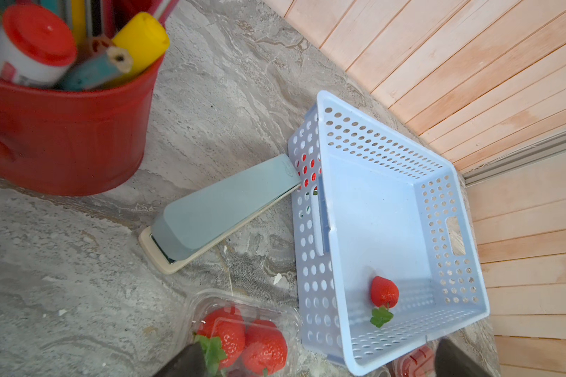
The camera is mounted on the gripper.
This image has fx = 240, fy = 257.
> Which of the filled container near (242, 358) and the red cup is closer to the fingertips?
the filled container
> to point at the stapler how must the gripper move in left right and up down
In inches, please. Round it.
left by 3 inches; up by 1 inch
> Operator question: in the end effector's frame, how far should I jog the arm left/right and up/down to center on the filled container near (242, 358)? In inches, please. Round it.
left by 2 inches; down by 3 inches
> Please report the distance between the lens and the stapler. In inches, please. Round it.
7 inches
